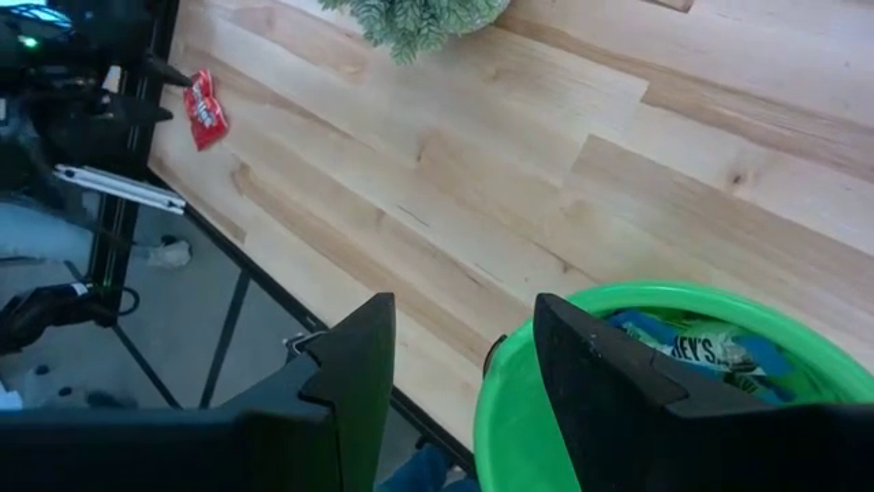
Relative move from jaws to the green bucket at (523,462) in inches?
right 1.5 inches, down 5.6 inches, forward 3.6 inches
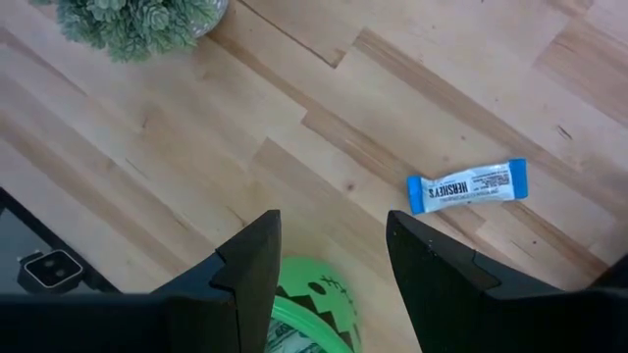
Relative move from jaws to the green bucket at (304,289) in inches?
left 0.6 inches, down 4.2 inches, forward 3.8 inches
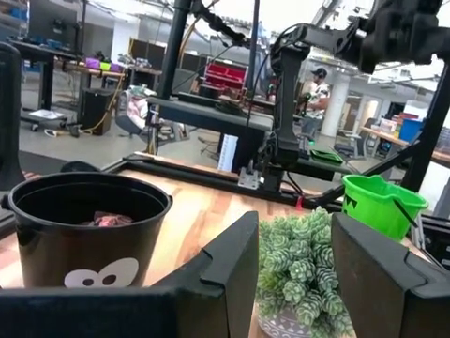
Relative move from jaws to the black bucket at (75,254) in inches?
left 7.0 inches, down 4.0 inches, forward 4.9 inches
